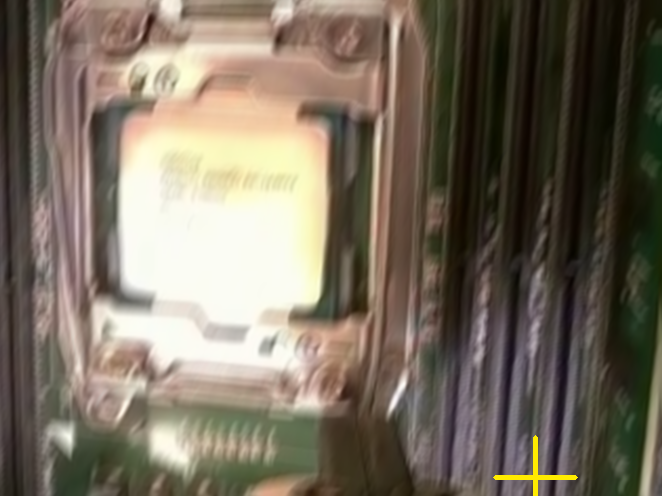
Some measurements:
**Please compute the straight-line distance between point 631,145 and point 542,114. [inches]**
0.6

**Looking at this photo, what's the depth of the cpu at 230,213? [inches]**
6.3

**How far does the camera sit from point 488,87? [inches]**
6.1

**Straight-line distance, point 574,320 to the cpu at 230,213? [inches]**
2.7

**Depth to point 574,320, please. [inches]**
6.4

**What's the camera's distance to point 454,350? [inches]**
6.6

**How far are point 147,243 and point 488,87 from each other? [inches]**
2.9

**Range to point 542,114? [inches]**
6.1

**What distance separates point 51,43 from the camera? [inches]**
6.3

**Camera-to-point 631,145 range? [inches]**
5.9

